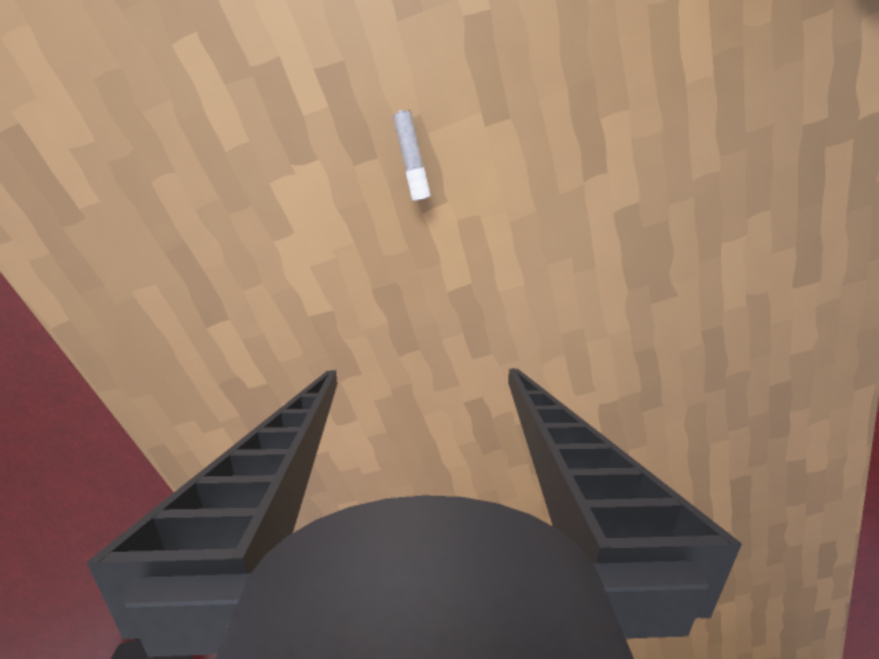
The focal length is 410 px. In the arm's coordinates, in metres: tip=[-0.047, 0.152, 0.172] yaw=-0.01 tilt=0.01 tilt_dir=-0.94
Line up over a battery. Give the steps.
Battery: at (411, 154)
Where the gripper would land: (422, 295)
Gap right in the picture ~ -0.005 m
Gap up in the picture ~ 0.083 m
Picture right, in the arm's axes = (cos(yaw), sin(yaw)) = (cos(-0.01), sin(-0.01)) = (1.000, -0.010)
Picture up, in the arm's axes = (-sin(yaw), cos(yaw)) = (0.010, 1.000)
Move = gap right * picture right + gap up * picture up = -0.005 * (1.000, -0.010) + 0.083 * (0.010, 1.000) = (-0.004, 0.083) m
Goal = tip + move = (-0.047, 0.152) + (-0.004, 0.083) = (-0.051, 0.235) m
Length of the move = sqrt((-0.004)**2 + 0.083**2) = 0.083 m
Lined up before moving (within 0.02 m)? 0.083 >= 0.02, so no
